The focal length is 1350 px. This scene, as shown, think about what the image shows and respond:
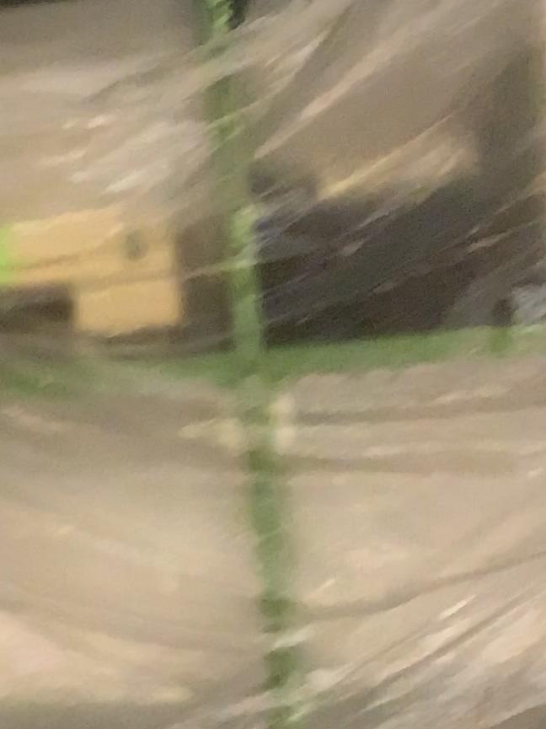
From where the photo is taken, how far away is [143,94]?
1.65 m

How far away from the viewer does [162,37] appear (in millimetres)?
2346

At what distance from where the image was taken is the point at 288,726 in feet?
5.75

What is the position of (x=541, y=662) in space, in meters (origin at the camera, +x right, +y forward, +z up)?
(0.34, 1.76, -0.38)

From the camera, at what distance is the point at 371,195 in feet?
6.10

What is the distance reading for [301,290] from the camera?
1.77 m

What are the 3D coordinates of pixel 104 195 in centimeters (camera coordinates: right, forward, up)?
(-21, 168, 21)

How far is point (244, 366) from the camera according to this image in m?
1.70

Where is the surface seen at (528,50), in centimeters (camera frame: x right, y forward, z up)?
(31, 170, 39)

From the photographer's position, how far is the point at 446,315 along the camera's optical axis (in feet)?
5.48

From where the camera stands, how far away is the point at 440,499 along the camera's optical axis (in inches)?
67.4

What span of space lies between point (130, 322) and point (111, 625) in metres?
0.40

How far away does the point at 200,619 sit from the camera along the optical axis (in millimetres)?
1730
